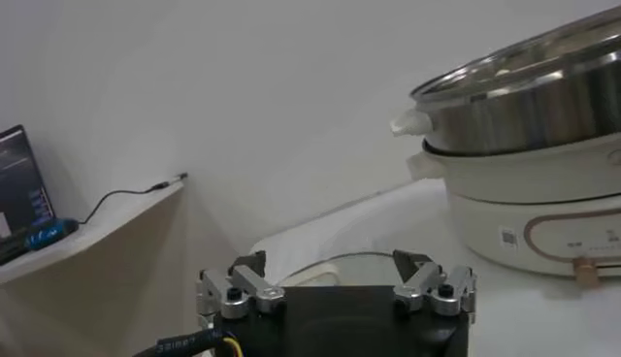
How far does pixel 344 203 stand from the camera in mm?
761

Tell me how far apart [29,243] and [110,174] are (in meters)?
0.277

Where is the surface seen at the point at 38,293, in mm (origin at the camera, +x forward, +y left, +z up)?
(840, 733, -298)

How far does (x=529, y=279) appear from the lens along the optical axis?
13.20 inches

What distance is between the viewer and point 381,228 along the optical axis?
0.589 metres

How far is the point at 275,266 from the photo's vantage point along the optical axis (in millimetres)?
610

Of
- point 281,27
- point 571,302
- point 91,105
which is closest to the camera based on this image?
point 571,302

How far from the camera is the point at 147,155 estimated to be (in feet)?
2.425

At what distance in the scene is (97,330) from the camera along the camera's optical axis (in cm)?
86.3

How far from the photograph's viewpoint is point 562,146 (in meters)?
0.260

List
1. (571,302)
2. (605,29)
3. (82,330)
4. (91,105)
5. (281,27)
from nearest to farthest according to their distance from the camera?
(571,302) → (605,29) → (281,27) → (91,105) → (82,330)

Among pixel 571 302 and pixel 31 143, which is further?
pixel 31 143

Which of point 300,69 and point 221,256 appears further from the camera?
point 221,256

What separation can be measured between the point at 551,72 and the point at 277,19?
55.1 centimetres

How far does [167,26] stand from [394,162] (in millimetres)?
575

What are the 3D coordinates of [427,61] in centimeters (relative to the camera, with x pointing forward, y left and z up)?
(67.6, -24.3, 25.5)

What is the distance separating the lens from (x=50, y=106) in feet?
2.350

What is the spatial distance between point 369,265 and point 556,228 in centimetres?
25.7

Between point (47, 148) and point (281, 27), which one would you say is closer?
point (281, 27)

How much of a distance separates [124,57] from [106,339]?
744 millimetres

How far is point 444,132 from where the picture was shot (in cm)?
34.3

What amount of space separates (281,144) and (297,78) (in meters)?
0.148

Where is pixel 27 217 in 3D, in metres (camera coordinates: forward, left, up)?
(0.717, 0.650, -0.082)
